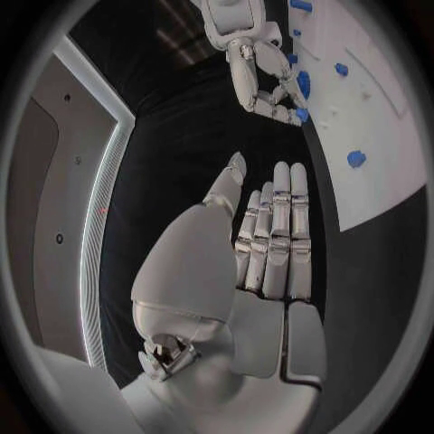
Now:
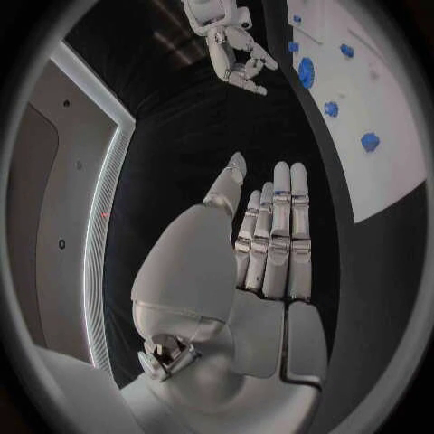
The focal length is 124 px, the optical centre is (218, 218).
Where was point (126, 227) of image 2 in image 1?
[124, 224]
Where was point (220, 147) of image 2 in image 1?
[218, 149]
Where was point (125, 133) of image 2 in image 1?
[124, 130]
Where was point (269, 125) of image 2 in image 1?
[267, 129]
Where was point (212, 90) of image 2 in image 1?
[212, 92]
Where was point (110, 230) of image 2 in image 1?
[108, 226]
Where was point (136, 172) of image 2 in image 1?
[135, 169]
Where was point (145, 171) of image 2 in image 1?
[144, 169]
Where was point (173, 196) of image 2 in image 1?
[171, 195]
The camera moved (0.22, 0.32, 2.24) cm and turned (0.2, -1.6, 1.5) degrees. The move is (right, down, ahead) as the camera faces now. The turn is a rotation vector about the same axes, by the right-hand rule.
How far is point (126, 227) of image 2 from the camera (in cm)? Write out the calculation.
In image 1: (124, 224)
Lens distortion: too large to triangulate
Depth ≈ 91.2 cm
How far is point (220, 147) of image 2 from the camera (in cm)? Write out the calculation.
In image 1: (218, 149)
Lens distortion: too large to triangulate
Depth ≈ 77.8 cm
